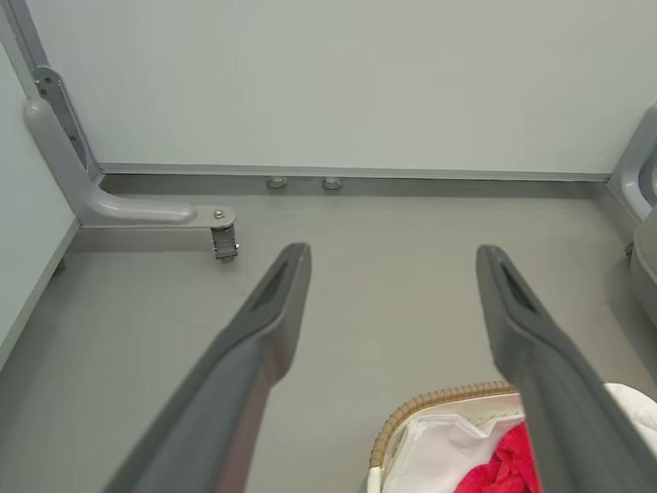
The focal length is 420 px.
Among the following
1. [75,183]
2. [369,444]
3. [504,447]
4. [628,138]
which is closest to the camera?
[504,447]

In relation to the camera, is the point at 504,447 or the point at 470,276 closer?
the point at 504,447

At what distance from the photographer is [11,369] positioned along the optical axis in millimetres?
530

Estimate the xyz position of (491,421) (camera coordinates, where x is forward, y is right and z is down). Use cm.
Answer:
(37.6, 15.2, 16.4)

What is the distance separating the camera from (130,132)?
63.3 centimetres

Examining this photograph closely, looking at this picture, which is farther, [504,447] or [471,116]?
[471,116]

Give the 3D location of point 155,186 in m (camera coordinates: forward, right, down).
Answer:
(0.757, -0.296, -0.104)

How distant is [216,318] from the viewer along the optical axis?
1.897 feet

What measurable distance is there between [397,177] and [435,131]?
5.41 inches

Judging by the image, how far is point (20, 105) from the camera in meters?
0.464

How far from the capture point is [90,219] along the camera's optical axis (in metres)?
0.575

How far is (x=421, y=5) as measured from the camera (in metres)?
0.513

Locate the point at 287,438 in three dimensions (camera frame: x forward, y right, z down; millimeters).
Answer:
(470, -44, 211)

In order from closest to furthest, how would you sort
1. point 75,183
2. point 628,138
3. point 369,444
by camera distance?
point 369,444 → point 75,183 → point 628,138

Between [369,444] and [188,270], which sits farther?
[188,270]

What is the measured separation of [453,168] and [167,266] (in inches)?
19.03

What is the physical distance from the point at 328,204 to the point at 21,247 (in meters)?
0.425

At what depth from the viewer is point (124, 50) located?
547 mm

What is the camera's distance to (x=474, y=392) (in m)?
0.358

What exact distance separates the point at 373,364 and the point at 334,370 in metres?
0.050

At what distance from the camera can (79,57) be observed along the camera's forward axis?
21.68 inches

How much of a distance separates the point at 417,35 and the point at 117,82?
40.3 cm

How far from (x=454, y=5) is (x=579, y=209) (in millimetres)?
458
